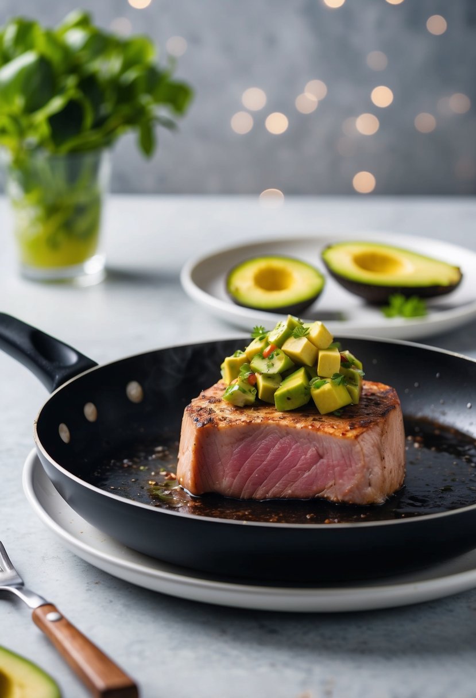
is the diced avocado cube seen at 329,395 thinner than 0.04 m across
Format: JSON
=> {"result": true}
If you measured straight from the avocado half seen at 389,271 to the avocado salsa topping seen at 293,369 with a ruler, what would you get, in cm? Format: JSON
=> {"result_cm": 30.7}
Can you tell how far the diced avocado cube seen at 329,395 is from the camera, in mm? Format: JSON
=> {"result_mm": 637}
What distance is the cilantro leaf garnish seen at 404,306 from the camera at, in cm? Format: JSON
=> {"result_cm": 87.4}
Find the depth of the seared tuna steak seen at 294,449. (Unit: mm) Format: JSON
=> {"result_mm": 635}
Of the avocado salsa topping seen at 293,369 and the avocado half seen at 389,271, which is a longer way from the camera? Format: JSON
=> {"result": "avocado half"}
